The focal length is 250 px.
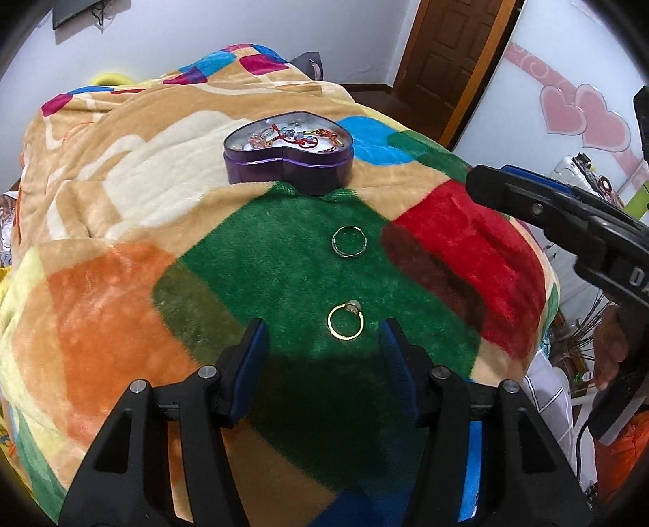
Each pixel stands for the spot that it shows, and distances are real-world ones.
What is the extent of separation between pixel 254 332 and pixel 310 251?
2.62 inches

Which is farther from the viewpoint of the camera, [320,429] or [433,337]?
[433,337]

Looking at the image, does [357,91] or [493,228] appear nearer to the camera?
[493,228]

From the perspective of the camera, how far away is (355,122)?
0.262 m

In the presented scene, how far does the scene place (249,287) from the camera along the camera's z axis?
0.133 m

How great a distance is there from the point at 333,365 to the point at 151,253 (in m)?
0.132

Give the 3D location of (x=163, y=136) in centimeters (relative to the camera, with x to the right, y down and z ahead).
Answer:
(-17.5, -13.6, 20.4)

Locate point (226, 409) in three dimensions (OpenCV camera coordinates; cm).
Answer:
(-3.1, 4.6, 6.3)

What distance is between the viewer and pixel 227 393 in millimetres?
69

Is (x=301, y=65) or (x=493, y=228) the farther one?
(x=301, y=65)

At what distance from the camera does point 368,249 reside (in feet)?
0.517

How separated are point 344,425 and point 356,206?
141mm

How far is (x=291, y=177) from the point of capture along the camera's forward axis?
0.172 m

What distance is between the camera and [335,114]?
0.264 meters

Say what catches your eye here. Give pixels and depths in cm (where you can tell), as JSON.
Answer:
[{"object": "door", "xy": [450, 53]}, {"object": "patchwork blanket", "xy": [122, 183], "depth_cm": 16.8}, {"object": "purple heart-shaped tin", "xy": [288, 152], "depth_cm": 16.0}, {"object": "silver ring", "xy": [349, 242]}, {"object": "gold ring", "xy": [345, 322]}]

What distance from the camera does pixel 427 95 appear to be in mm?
1484

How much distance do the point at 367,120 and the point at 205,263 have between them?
25.5 centimetres

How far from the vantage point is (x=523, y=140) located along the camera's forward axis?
0.698m
